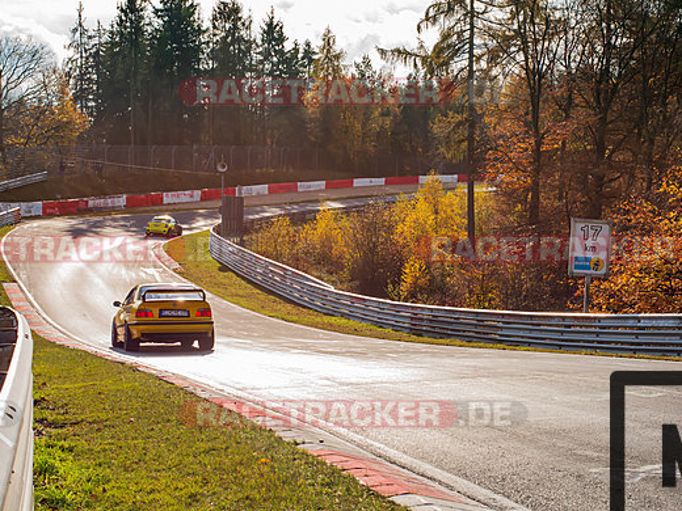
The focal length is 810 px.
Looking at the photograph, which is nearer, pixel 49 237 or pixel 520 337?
pixel 520 337

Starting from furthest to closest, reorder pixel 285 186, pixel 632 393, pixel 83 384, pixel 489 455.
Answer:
pixel 285 186 > pixel 83 384 > pixel 632 393 > pixel 489 455

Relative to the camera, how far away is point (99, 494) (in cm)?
575

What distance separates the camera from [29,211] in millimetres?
57577

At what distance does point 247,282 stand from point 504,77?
15839mm

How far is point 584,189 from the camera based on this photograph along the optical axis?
41.1 meters

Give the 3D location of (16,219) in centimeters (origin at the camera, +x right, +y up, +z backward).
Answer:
(-2125, 235, -5301)

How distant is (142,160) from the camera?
73870 millimetres

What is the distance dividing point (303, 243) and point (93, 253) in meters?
12.4

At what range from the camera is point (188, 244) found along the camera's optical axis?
49068mm

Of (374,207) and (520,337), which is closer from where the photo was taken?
(520,337)

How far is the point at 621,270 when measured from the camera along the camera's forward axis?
1084 inches

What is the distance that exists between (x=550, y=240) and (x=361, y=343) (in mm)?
22403

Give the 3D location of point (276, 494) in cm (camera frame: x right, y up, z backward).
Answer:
(-45, -168, -558)

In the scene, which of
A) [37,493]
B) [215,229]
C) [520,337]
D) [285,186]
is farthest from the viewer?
[285,186]

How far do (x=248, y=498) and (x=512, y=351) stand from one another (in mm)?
13945

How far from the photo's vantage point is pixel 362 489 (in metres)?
5.83

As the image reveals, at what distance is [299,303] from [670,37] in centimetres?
2489

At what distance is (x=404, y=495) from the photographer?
569 cm

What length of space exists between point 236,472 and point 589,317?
16.1m

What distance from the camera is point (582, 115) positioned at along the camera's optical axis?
4195 centimetres

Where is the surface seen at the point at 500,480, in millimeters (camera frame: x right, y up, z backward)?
(1280, -1805, -6392)
